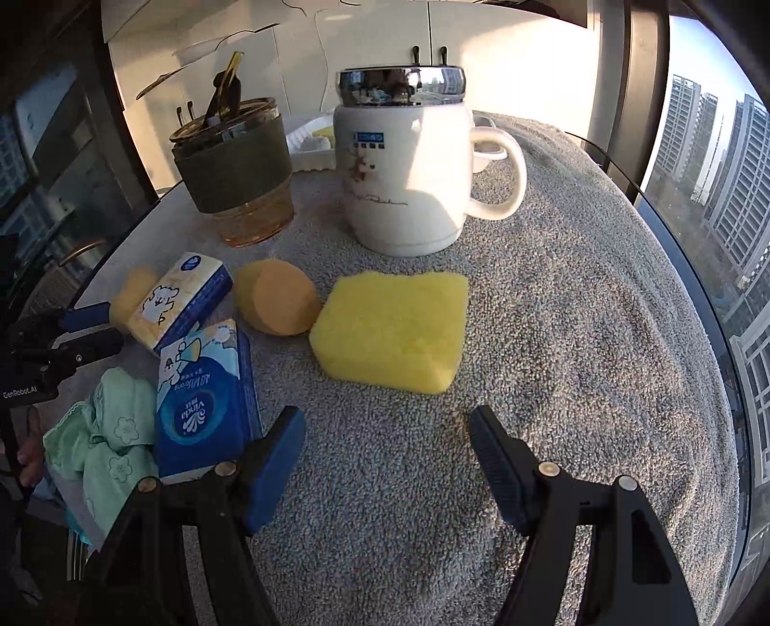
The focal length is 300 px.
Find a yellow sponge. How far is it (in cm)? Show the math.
Location: (383, 329)
Edges: (316, 320), (463, 335)
Apparent size = √((463 − 316)² + (335 − 320)²) = 148 px
True size ≈ 6.4 cm
Depth = focal length × true size / apparent size = 300 × 6.4 / 148 = 13.0 cm
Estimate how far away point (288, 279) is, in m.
0.14
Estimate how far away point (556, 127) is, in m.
0.41
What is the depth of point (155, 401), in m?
0.12
